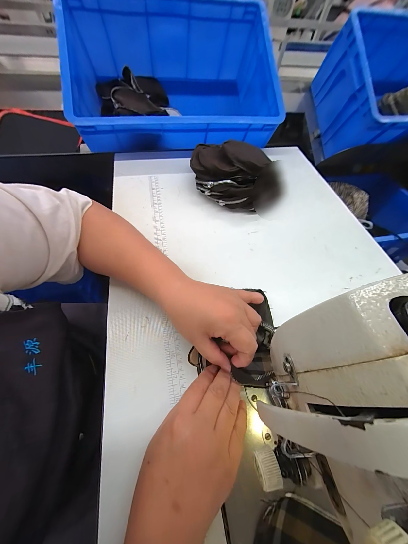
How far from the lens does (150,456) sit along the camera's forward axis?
17.3 cm

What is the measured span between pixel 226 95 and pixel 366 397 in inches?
36.92

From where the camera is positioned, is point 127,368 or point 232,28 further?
point 232,28

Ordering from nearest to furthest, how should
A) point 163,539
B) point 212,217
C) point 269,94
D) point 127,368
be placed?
point 163,539 < point 127,368 < point 212,217 < point 269,94

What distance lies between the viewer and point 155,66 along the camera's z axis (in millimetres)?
626

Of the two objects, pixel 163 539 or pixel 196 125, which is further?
pixel 196 125

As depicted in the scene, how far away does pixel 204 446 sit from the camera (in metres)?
0.170

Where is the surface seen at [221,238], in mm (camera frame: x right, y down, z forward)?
(35, -67, 380)

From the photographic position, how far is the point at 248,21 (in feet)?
1.838

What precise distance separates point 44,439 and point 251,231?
413mm

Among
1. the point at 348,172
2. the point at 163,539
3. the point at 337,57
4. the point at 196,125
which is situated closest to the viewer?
the point at 163,539

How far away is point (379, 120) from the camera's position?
548 mm

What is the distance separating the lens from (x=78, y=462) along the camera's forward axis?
29.8cm

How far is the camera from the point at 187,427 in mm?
178

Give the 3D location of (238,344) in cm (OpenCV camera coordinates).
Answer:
(3.7, 7.8, 20.5)

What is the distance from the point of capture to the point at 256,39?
1.750ft

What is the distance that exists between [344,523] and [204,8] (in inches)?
35.82

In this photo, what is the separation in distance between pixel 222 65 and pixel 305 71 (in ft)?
1.316

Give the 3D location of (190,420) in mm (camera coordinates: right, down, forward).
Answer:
(-13, 142, 182)

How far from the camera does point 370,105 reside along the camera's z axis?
554mm

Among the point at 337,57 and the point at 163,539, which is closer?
the point at 163,539

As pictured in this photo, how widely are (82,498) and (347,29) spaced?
1270 mm

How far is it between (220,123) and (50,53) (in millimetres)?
649
